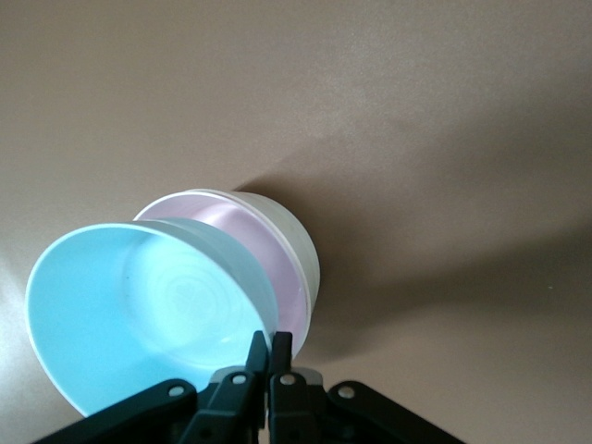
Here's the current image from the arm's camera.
Q1. The blue bowl at pixel 139,314 or the spot at 556,145, farther from camera?
A1. the blue bowl at pixel 139,314

Q2. Is the spot at 306,365 nearer the camera than the pink bowl at pixel 269,242, or is it the reverse?
A2. the pink bowl at pixel 269,242

Q3. Would you say the white bowl at pixel 303,260 lies more than 20 in from where the camera is? Return a boolean.
A3. false

Q4. What's the depth of the spot at 421,280 in this frame? Report lengths in inches. Roughly is fine.
A4. approximately 8 in

Q5. How far is the spot at 152,291 from me, looking through this camera? Report lengths in inches. Roughly is fine.
A5. approximately 8 in

